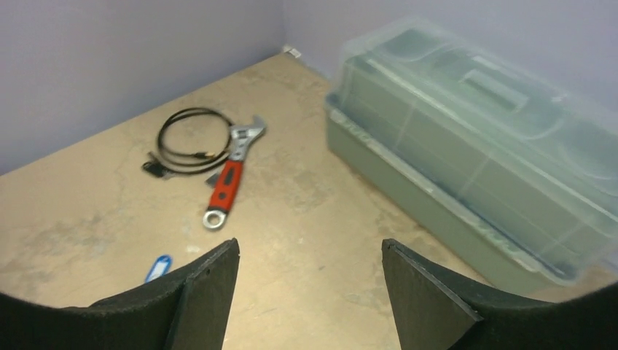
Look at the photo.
which one is more distant the blue-tagged key at x=157, y=267 or the wrench at x=229, y=183
=> the wrench
Would you say the surface at x=316, y=20 or the plastic box at x=474, y=146 is farther from the camera?
=> the surface at x=316, y=20
i need the depth for the surface at x=45, y=230
[m]
=> 0.469 m
Could you estimate how much farther the surface at x=373, y=216 is from the camera than the surface at x=427, y=58? [m]
=> 0.079 m
